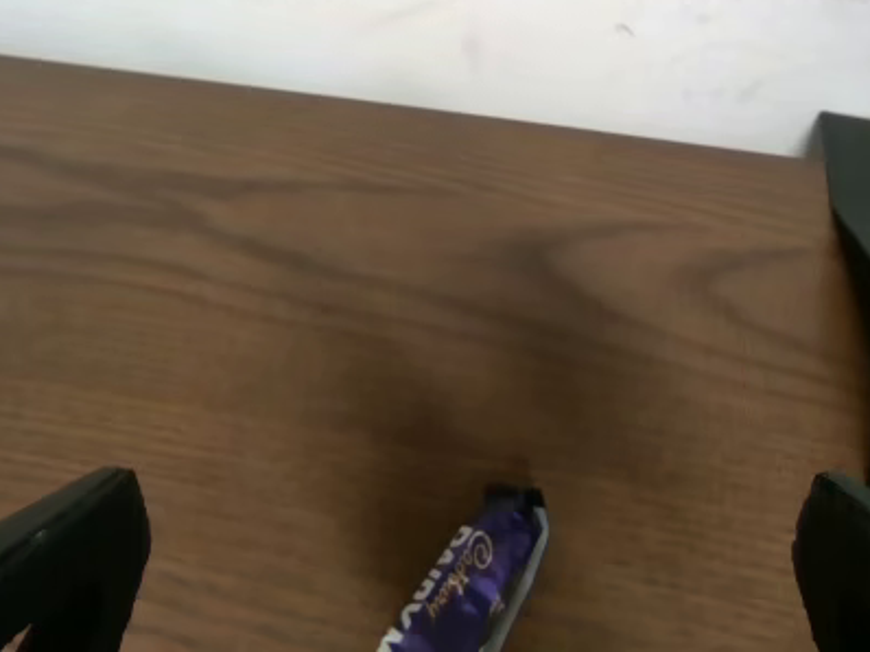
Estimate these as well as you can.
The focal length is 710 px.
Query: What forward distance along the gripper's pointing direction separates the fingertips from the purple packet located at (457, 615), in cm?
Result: Around 9.2 centimeters
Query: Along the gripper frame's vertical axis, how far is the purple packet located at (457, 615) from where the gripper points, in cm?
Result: 14.2 centimeters down
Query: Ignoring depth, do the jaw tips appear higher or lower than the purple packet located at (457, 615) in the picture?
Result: Higher
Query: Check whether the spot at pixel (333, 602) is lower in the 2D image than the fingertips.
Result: Yes
